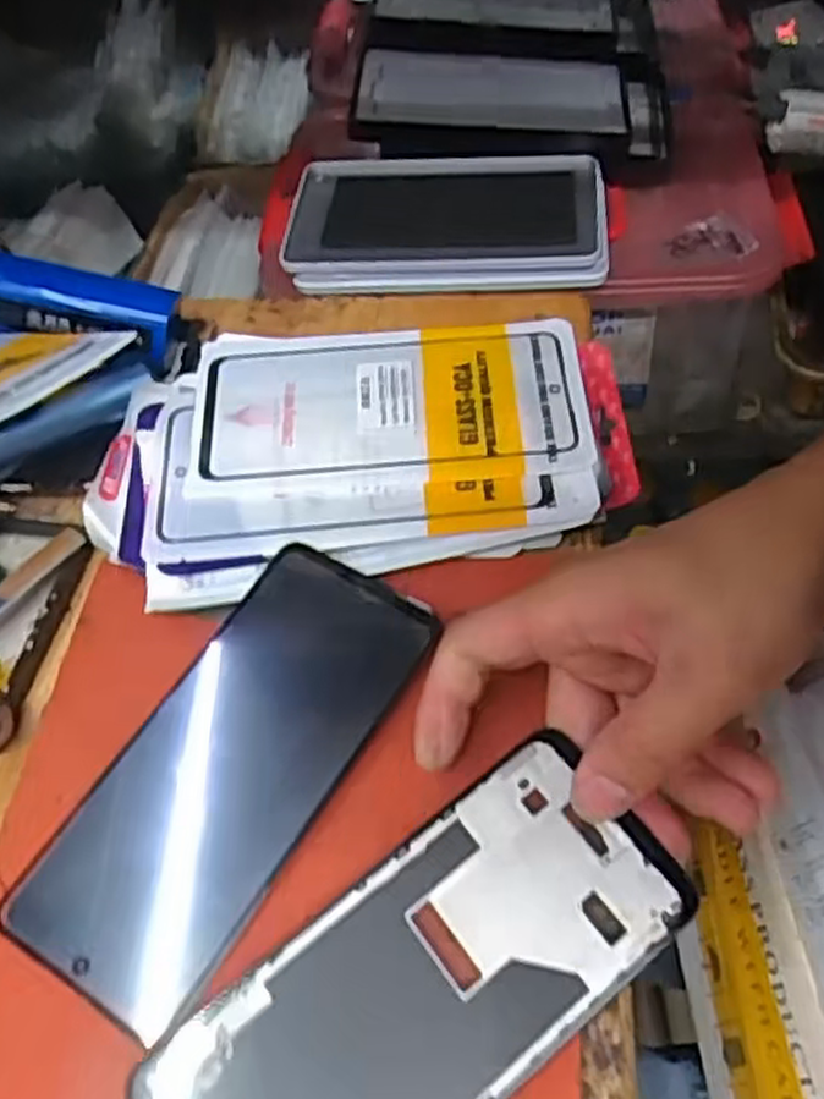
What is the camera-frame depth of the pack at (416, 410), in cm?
43.1
